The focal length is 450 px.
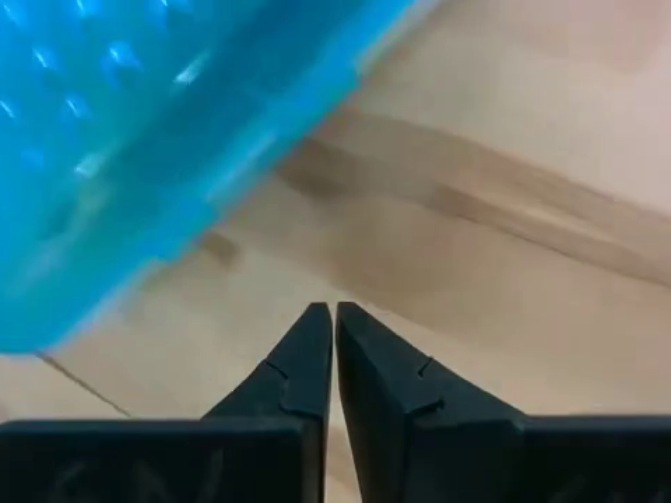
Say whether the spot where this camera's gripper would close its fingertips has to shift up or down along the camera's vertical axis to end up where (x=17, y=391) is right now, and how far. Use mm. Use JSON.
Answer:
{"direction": "down", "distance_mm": 46}

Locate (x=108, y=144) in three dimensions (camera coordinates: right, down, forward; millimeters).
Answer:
(-80, -38, 153)

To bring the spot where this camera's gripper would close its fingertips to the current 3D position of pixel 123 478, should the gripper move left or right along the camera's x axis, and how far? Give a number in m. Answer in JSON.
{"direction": "left", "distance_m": 0.018}

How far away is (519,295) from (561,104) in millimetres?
57

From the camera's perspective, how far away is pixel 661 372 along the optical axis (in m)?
0.133

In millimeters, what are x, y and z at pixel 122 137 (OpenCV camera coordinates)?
(-74, -40, 152)

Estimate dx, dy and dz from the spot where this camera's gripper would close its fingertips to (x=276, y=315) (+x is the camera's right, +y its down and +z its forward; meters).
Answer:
(-0.023, 0.004, 0.053)

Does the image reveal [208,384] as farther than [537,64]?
Yes

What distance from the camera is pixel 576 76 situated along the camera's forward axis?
0.135m

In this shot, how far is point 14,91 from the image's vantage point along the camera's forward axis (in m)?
0.153

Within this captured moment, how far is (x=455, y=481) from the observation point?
0.047m

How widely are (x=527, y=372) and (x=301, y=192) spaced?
0.092m

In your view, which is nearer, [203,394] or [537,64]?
[537,64]

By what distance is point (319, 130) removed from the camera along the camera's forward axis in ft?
0.507

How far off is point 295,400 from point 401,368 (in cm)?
1.9

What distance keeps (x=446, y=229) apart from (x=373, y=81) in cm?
5.3

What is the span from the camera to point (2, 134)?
15.3 cm

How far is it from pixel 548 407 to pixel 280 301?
0.091 meters

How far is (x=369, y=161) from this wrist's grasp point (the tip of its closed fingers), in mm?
64

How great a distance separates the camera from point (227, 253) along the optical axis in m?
0.166

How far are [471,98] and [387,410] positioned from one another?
108 mm

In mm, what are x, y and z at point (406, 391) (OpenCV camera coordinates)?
(10, 20, 65)

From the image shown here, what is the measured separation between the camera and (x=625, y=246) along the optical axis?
134 millimetres

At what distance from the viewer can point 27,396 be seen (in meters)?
0.195

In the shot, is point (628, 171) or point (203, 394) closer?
point (628, 171)
